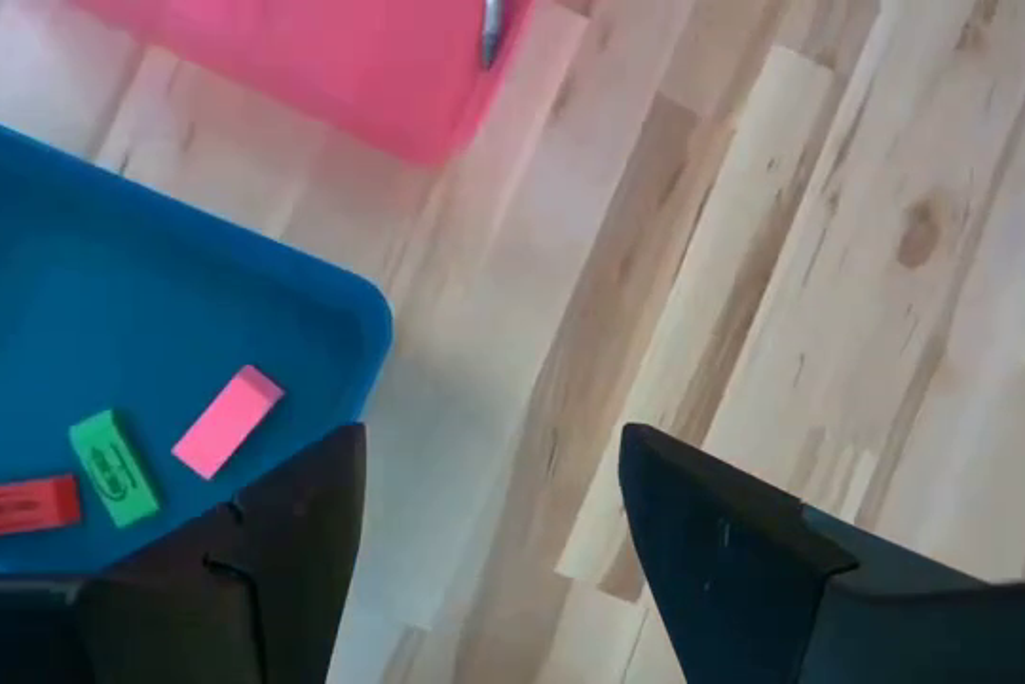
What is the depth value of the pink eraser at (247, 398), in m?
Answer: 0.271 m
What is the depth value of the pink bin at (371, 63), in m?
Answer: 0.284 m
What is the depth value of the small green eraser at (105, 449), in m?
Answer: 0.266 m
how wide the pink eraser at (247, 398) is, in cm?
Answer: 2.2 cm
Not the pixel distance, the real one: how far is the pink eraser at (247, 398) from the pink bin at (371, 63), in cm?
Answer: 16.3 cm
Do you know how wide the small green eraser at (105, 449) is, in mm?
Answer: 21 mm
